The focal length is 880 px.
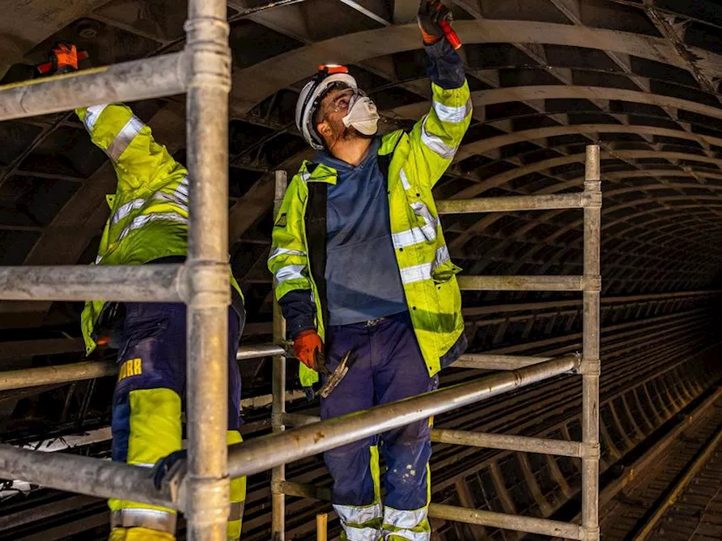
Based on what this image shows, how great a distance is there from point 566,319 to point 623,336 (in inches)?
66.3

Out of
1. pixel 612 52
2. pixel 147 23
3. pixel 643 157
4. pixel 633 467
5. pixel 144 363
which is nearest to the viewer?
pixel 144 363

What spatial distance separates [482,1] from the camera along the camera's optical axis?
6.77 m

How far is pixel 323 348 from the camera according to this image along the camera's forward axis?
3530 millimetres

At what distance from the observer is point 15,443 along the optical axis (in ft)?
23.3

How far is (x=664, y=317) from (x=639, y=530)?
580 inches

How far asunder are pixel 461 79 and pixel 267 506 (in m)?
5.98

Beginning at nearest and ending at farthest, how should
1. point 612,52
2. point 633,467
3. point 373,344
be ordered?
point 373,344 → point 612,52 → point 633,467

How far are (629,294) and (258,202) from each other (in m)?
17.0

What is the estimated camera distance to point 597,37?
689 centimetres

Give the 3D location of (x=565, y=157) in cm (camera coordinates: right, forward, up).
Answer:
(289, 1236, 160)

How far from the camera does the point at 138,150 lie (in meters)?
3.32

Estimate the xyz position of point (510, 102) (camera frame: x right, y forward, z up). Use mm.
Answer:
(1690, 9923, 1905)

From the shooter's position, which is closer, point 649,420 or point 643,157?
point 643,157

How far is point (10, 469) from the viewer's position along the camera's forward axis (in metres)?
1.88

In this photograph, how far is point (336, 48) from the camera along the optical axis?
7280 millimetres

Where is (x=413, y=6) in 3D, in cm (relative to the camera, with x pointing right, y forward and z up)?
(39, 661, 199)

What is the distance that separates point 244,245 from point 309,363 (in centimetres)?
681

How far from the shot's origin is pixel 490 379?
3.08 m

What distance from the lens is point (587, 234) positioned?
3901mm

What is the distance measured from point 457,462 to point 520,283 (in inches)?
302

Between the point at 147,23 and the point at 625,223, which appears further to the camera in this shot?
the point at 625,223

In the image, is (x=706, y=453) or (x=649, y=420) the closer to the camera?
(x=706, y=453)
